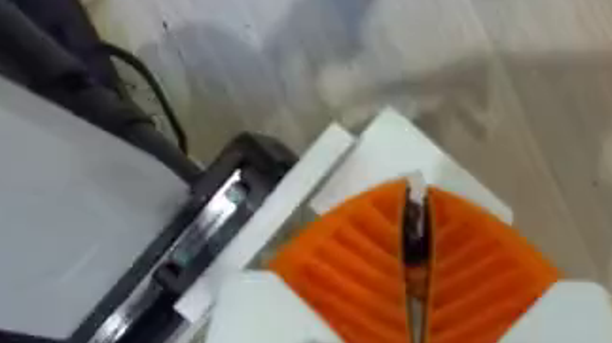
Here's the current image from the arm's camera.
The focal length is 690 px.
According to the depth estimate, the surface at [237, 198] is 8.0 in from the camera.
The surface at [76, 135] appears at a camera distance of 7.0 in.
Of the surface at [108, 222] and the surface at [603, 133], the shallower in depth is the surface at [108, 222].
